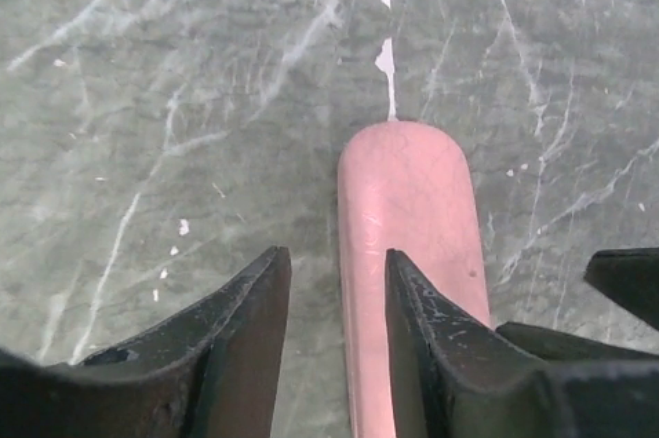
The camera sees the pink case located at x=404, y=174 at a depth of 0.240 meters.
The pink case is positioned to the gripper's right.
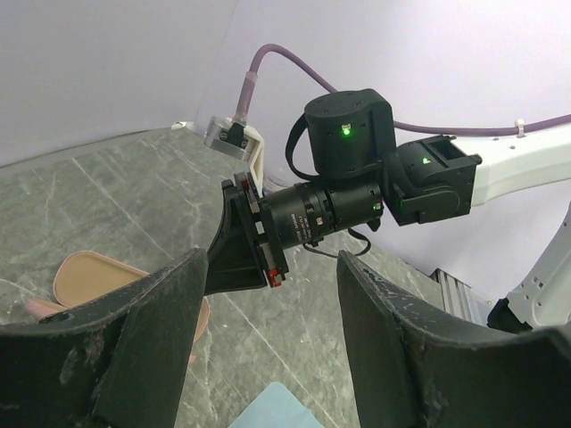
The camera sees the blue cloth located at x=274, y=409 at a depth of 0.374 meters.
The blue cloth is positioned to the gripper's left.
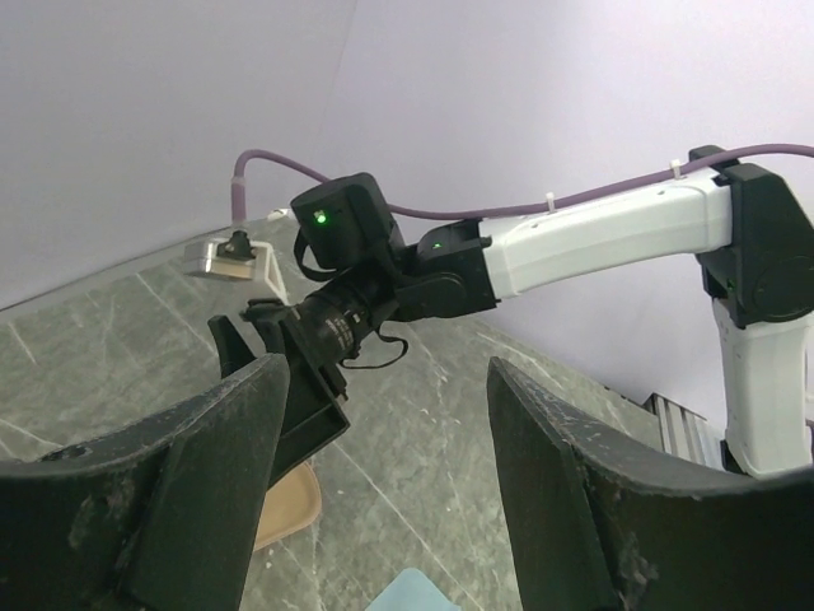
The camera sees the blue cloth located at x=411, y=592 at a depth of 0.399 meters.
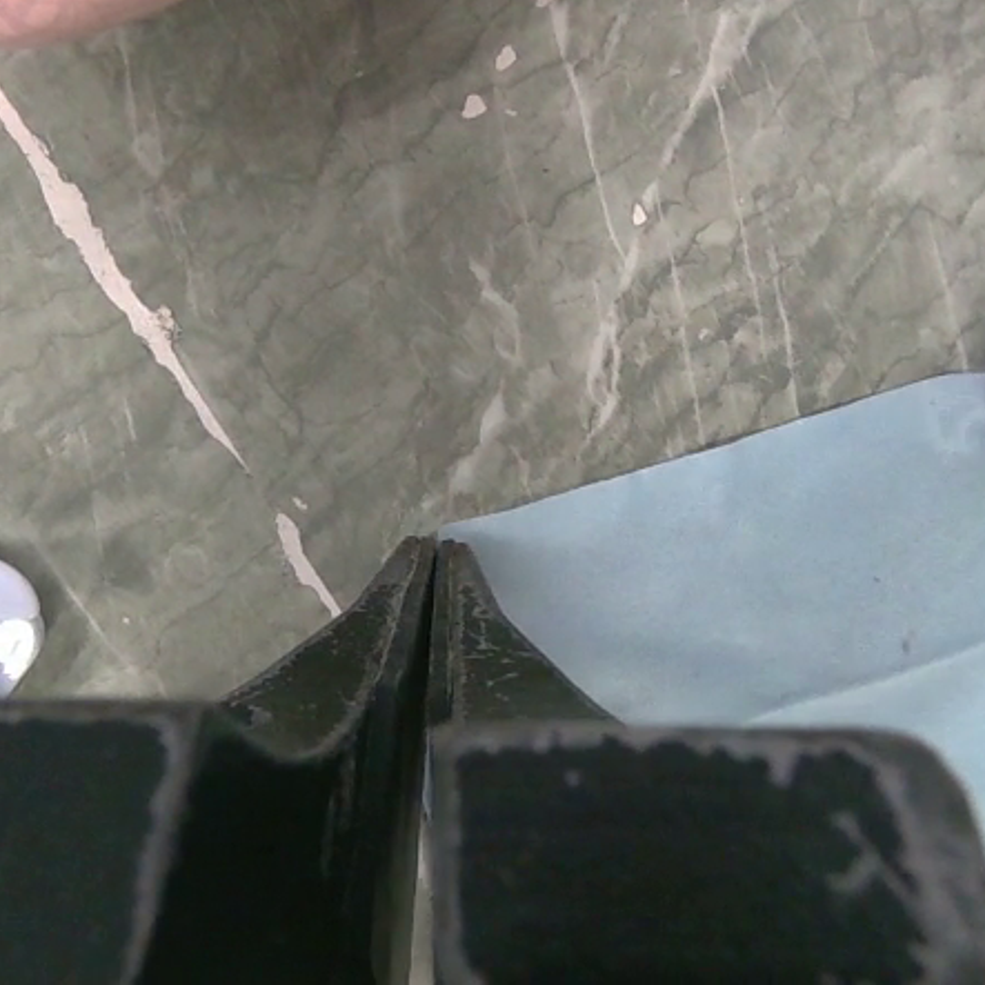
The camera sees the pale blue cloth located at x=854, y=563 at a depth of 0.161 meters.
